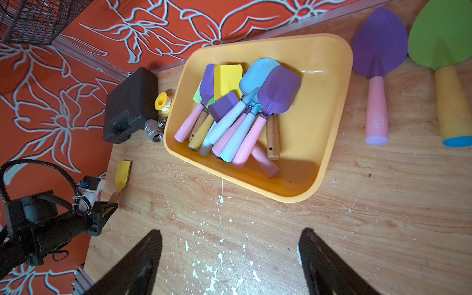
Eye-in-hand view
The purple shovel at (378, 63): lateral and vertical shift needed to align the TCP? No need to be exact.
Answer: 234 millimetres right; 77 millimetres up
How far in front of the end effector tip, along its axis, is the purple shovel at (378, 63)? No need to be exact.
Answer: 229 millimetres
Distance from the end of the fingers to the tub at (255, 188), please. No need to be exact.
Answer: 170 millimetres
